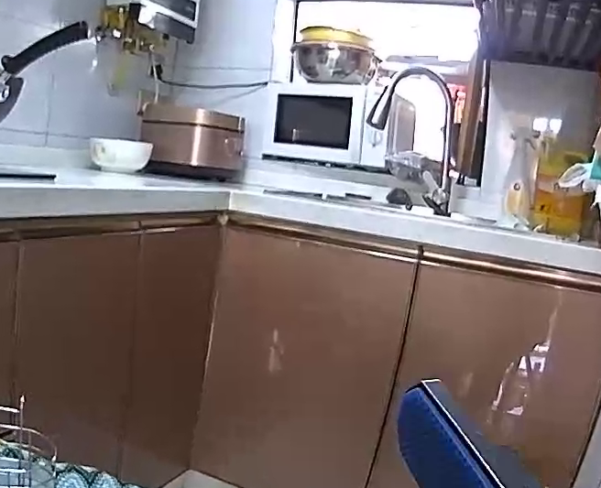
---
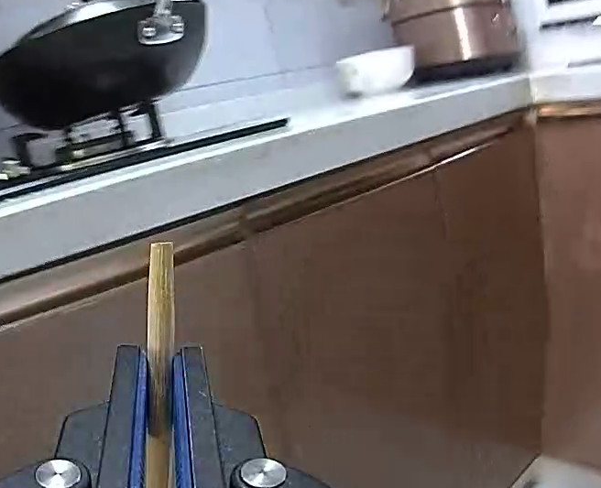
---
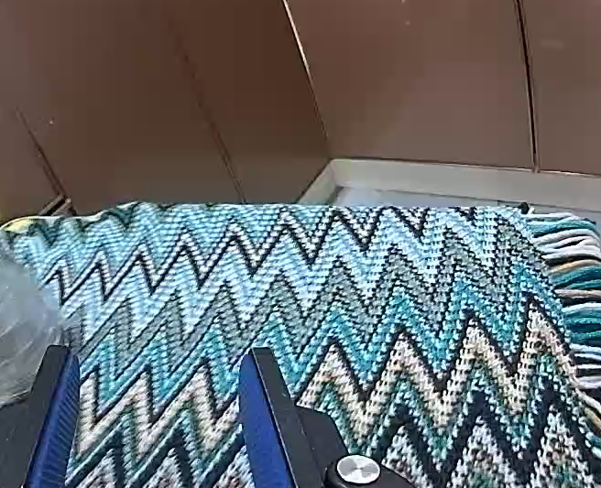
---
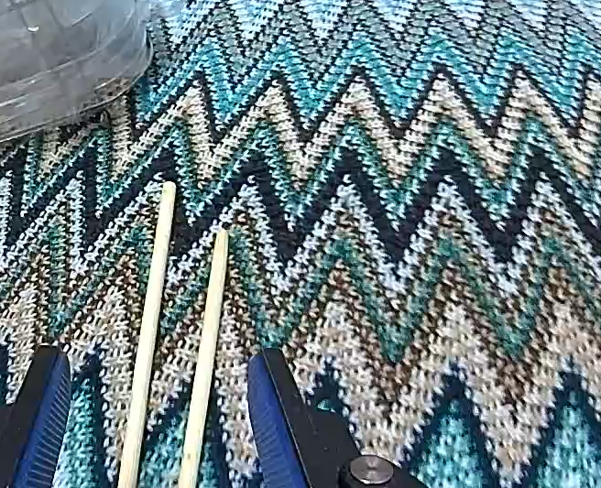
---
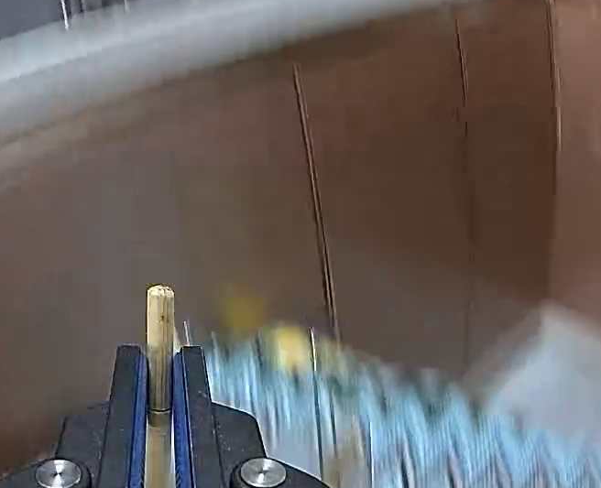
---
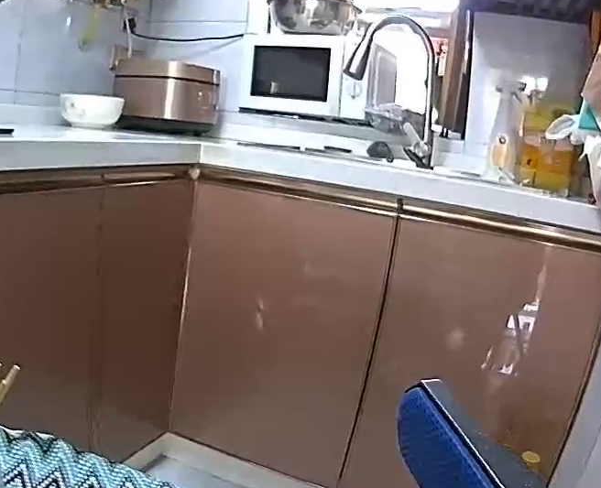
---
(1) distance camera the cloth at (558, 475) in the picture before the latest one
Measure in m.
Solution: From where the picture was taken, the cloth at (558, 475) in the picture before the latest one is about 0.38 m away.
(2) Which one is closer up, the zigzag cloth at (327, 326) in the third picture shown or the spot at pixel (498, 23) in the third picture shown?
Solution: Of the spot at pixel (498, 23) in the third picture shown and the zigzag cloth at (327, 326) in the third picture shown, the one nearer the lens is the zigzag cloth at (327, 326) in the third picture shown.
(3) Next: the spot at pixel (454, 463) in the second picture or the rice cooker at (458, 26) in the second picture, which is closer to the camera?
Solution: For the spot at pixel (454, 463) in the second picture versus the rice cooker at (458, 26) in the second picture, closer to the camera is the spot at pixel (454, 463) in the second picture.
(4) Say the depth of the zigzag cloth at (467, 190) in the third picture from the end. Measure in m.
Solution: Seen from the camera, the zigzag cloth at (467, 190) in the third picture from the end lies at a depth of 0.21 m.
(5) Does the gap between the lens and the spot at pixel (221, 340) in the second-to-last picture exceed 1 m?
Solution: no
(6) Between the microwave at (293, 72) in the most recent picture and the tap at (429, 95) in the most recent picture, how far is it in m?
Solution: The 3D distance between the tap at (429, 95) in the most recent picture and the microwave at (293, 72) in the most recent picture comes to 0.45 m.
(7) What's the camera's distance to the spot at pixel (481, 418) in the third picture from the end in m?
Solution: Relative to the camera, the spot at pixel (481, 418) in the third picture from the end sits at a depth of 0.16 m.
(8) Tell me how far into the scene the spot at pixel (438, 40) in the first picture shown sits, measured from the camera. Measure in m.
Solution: The spot at pixel (438, 40) in the first picture shown has a depth from the camera of 1.66 m.
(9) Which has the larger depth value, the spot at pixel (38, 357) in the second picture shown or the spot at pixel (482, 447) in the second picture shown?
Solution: Between the spot at pixel (38, 357) in the second picture shown and the spot at pixel (482, 447) in the second picture shown, the one lying at greater depth is the spot at pixel (482, 447) in the second picture shown.
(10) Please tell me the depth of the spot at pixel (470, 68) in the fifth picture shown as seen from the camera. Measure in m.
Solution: From where the picture was taken, the spot at pixel (470, 68) in the fifth picture shown is about 0.73 m away.
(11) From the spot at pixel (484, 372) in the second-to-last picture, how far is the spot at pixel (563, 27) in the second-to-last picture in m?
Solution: The distance separating the spot at pixel (484, 372) in the second-to-last picture and the spot at pixel (563, 27) in the second-to-last picture is roughly 0.64 m.
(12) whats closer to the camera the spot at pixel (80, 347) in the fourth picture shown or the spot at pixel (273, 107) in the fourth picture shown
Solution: Between the spot at pixel (80, 347) in the fourth picture shown and the spot at pixel (273, 107) in the fourth picture shown, the one more in the foreground is the spot at pixel (80, 347) in the fourth picture shown.
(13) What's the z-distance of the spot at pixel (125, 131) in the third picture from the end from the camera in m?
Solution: The distance from the camera to the spot at pixel (125, 131) in the third picture from the end comes out to 0.25 m.
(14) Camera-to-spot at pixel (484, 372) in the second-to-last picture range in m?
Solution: The depth of the spot at pixel (484, 372) in the second-to-last picture is 1.03 m.
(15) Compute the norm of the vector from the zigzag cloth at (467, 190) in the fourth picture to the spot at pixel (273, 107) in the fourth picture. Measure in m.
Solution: The real-world distance between the zigzag cloth at (467, 190) in the fourth picture and the spot at pixel (273, 107) in the fourth picture is approximately 0.09 m.
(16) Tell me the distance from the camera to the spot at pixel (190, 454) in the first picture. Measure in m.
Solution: Along the camera's viewing axis, the spot at pixel (190, 454) in the first picture is 1.34 m out.
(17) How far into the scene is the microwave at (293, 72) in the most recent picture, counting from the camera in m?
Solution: The z-distance from the camera to the microwave at (293, 72) in the most recent picture is 1.64 m.
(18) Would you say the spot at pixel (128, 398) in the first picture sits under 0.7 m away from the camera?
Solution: no
